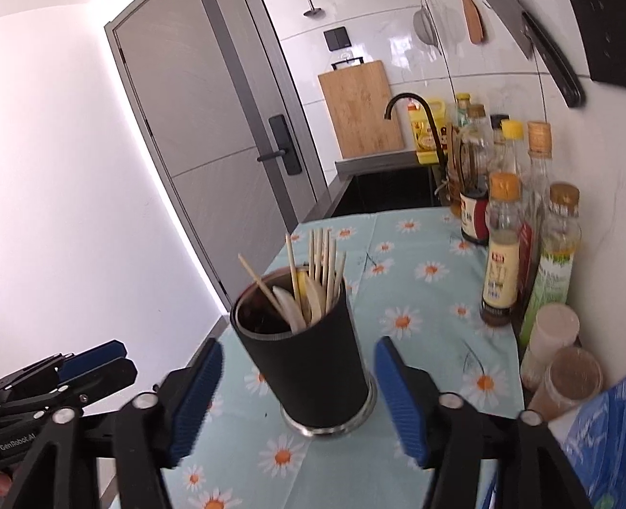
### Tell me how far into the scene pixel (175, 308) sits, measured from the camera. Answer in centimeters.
~162.7 centimetres.

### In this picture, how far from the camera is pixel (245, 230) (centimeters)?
~156.5 centimetres.

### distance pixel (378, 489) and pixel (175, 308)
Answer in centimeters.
~167.3 centimetres.

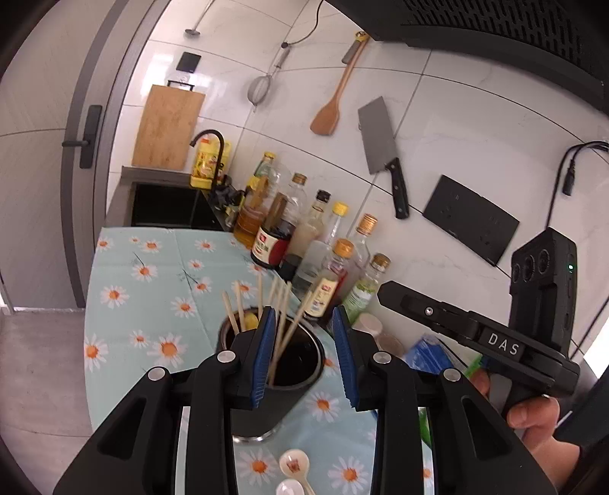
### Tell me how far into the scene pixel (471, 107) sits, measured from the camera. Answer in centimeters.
~29.7 centimetres.

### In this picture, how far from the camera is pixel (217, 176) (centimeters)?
~90.6 centimetres.

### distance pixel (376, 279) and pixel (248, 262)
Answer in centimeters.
~34.3 centimetres.

